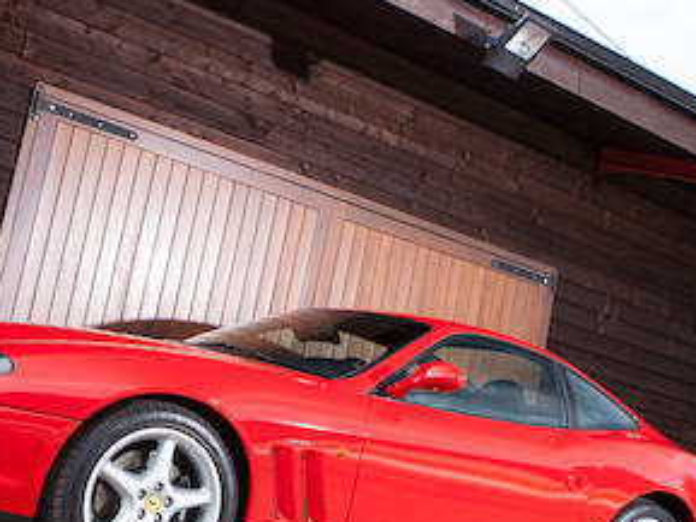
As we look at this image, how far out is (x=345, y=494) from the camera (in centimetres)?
363

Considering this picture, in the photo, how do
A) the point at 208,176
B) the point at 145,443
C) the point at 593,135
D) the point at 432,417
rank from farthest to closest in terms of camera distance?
the point at 593,135 → the point at 208,176 → the point at 432,417 → the point at 145,443

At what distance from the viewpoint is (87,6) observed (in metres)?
6.28

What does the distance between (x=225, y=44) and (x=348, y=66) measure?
1.07 meters

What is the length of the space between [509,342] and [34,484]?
2.43 metres

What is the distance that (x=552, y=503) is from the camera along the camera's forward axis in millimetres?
4354

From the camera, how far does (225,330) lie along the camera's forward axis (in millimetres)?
4614

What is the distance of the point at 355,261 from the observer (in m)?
7.53

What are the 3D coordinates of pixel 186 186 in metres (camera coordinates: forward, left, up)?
(6.67, 1.10, 0.51)

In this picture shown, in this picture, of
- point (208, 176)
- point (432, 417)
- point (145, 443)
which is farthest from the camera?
point (208, 176)

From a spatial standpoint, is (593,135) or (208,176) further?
(593,135)

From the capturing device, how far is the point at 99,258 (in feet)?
20.5

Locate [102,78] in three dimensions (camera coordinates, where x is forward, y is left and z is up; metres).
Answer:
(6.34, 1.61, 1.20)

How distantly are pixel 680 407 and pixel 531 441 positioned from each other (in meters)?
6.32

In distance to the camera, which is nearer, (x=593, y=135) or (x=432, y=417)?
(x=432, y=417)

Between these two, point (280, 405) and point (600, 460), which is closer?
point (280, 405)

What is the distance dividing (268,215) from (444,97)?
198 centimetres

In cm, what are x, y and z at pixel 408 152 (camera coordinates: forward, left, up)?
(790, -46, 85)

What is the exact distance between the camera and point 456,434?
4.02 m

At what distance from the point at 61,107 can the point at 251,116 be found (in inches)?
57.0

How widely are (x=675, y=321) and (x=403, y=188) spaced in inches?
144

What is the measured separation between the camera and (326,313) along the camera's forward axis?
15.3ft

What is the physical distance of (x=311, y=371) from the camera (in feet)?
12.5
